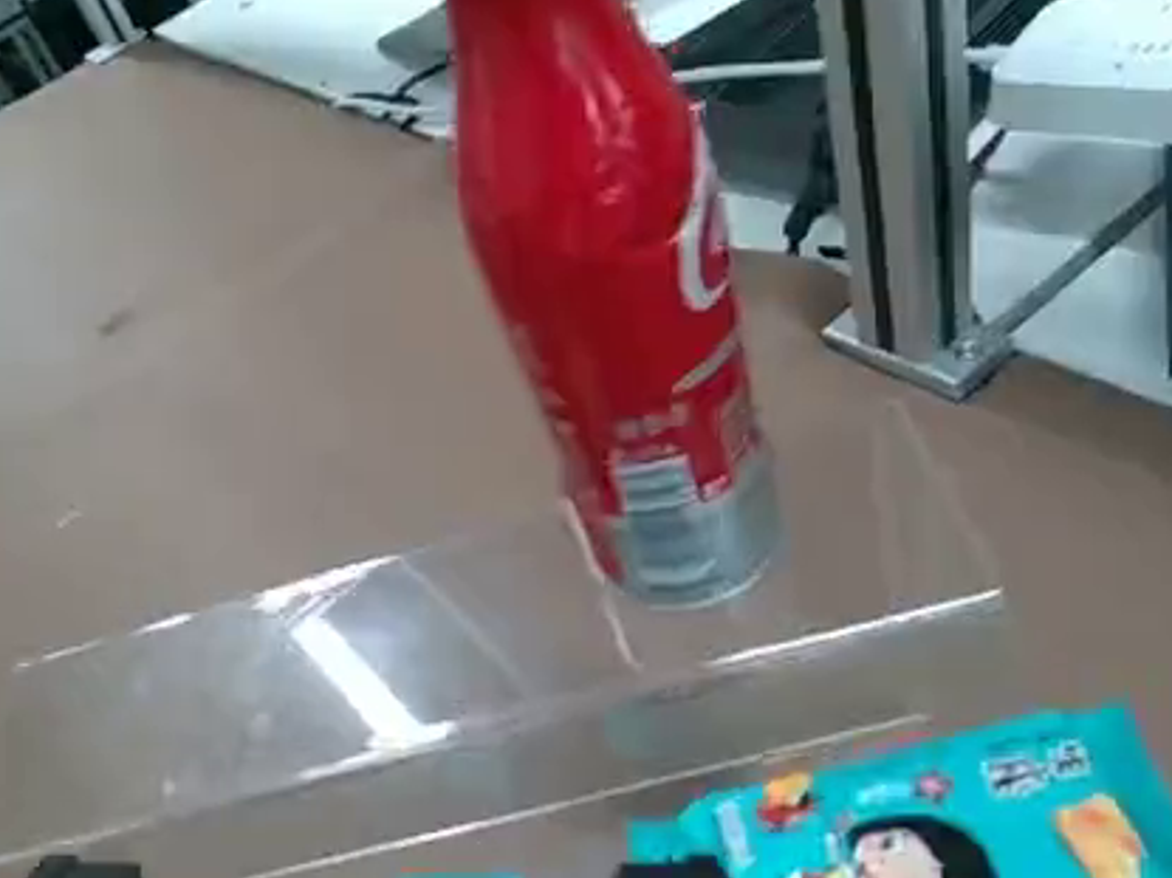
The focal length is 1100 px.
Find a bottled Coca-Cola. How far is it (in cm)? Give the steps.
Location: (605, 232)
Endpoints: (469, 243), (724, 198)
Apparent size = √((724 − 469)² + (243 − 198)²) = 259 px
Physical size ≈ 5.1 cm
Distance = focal length × physical size / apparent size = 1100 × 5.1 / 259 = 21.7 cm
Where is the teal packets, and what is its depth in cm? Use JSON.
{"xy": [933, 854], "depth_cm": 23.8}
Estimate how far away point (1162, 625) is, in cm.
39.2
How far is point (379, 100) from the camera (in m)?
0.965
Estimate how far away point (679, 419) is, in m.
0.237
